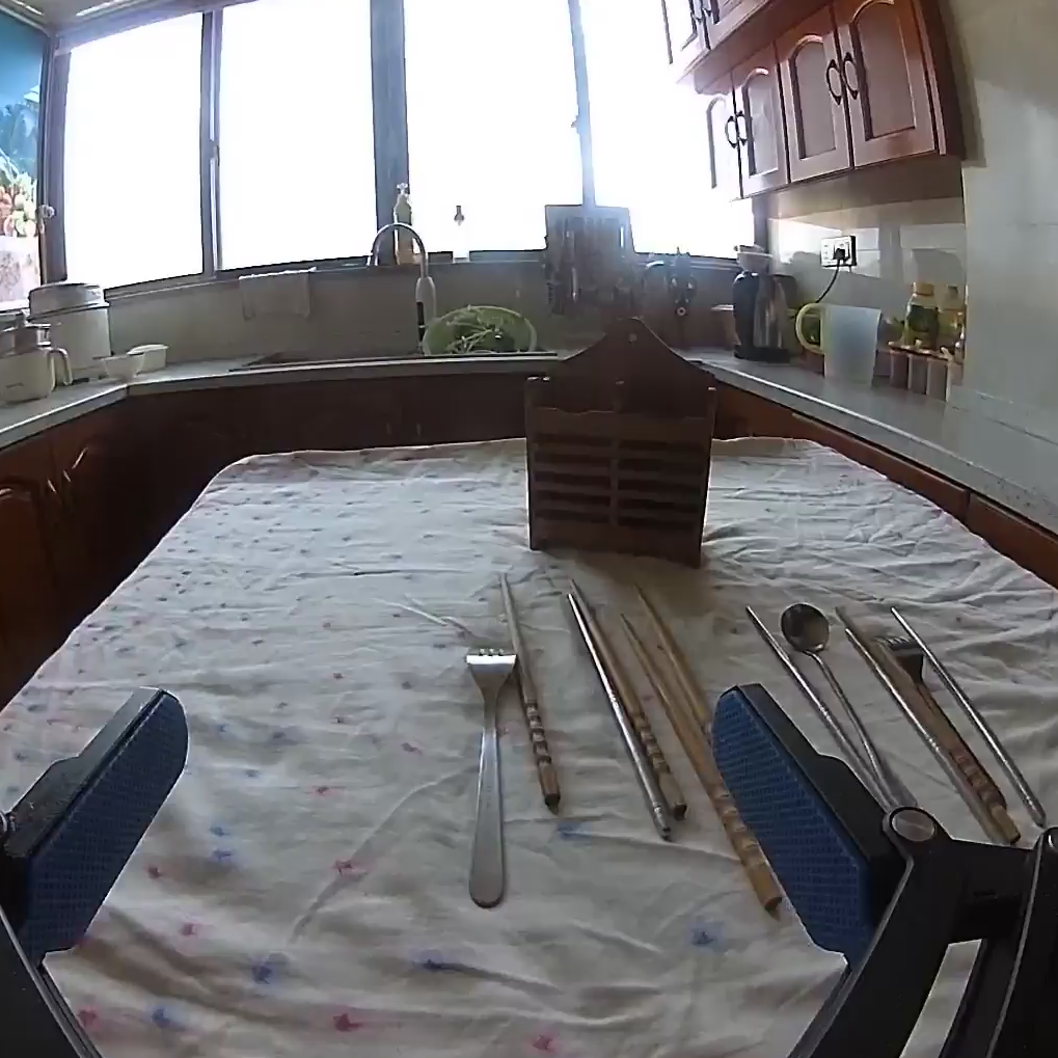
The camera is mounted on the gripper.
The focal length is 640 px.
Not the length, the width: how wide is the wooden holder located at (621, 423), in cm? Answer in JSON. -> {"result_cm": 14.5}
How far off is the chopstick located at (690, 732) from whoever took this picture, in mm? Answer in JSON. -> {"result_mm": 289}
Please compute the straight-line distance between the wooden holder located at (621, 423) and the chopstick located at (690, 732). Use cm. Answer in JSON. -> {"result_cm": 25.3}
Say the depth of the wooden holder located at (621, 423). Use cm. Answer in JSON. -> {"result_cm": 47.1}
